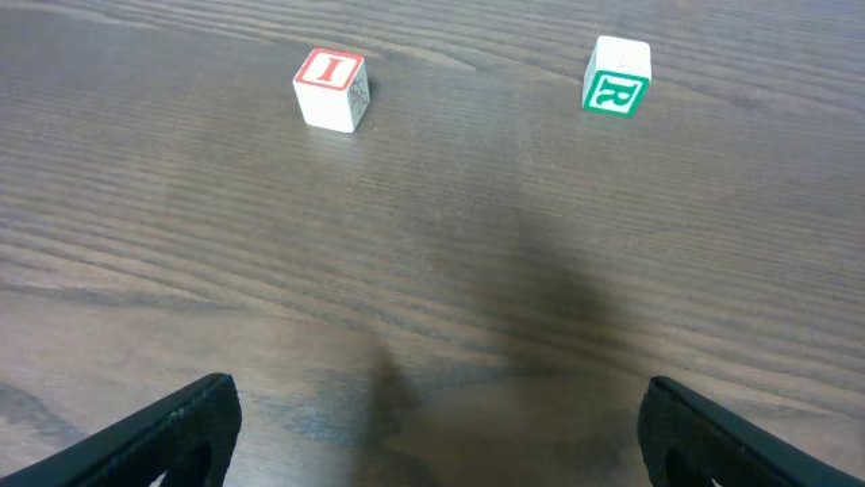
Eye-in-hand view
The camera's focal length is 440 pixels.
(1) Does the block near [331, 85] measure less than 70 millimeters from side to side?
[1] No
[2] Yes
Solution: 2
